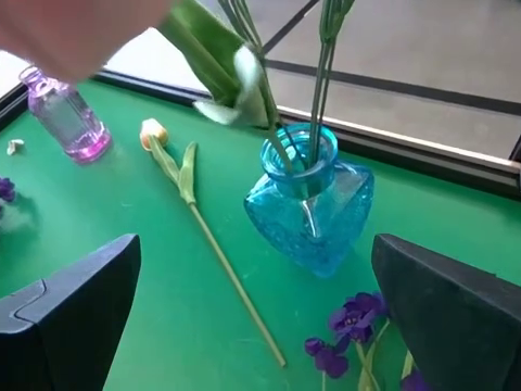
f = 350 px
Numbering the items starting from the image's right edge, which gets number 1, the blue vase or the pink bottle at (64,114)?
Answer:
the blue vase
For a time-of-flight sensor at the lens, would the pink bottle at (64,114) or the blue vase return its echo later? Answer the blue vase or the pink bottle at (64,114).
Answer:
the pink bottle
If a person looks straight into the lens, is the pink bottle at (64,114) on their right side relative to the blue vase?
Answer:
yes
If the true camera distance of the blue vase were mistakenly recorded as the distance of the pink bottle at (64,114), would the recorded value for the pink bottle at (64,114) be too low or too high?
Answer:
too low
